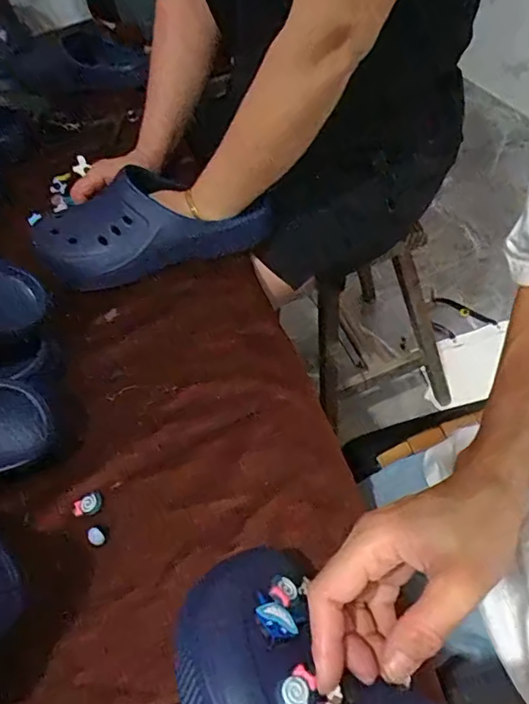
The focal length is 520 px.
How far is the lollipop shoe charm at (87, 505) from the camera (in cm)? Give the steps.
Opposite edges: (73, 513), (102, 496)
Physical size ≈ 2.9 cm
Size in pixels = sqrt((102 - 73)^2 + (513 - 496)^2) = 34 px
Distance from the camera = focal length * physical size / size in pixels = 520 * 2.9 / 34 = 44.4 cm
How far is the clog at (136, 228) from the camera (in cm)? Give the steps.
Opposite edges: (43, 260), (263, 198)
Physical size ≈ 27.2 cm
Size in pixels = sqrt((263 - 43)^2 + (260 - 198)^2) = 229 px
Distance from the camera = focal length * physical size / size in pixels = 520 * 27.2 / 229 = 61.8 cm
